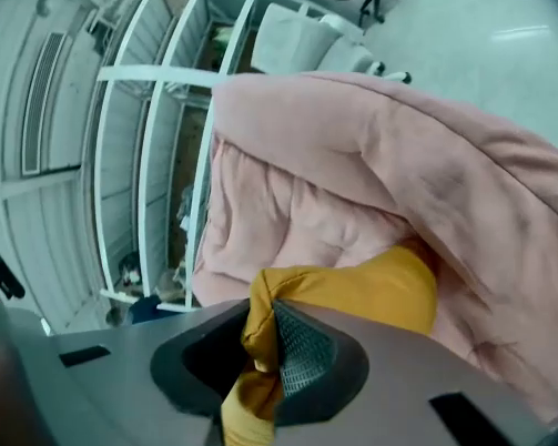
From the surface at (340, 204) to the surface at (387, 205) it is 0.086m.
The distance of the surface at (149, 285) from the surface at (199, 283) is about 1.285m.
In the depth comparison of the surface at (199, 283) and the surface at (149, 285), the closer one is the surface at (199, 283).
